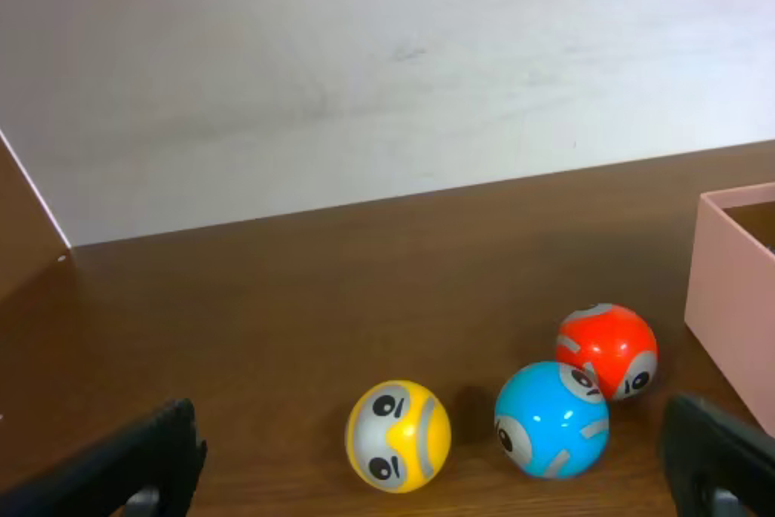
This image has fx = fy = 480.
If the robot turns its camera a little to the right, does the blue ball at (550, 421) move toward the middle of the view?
Yes
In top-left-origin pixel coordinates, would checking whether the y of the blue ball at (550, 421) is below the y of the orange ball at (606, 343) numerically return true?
No
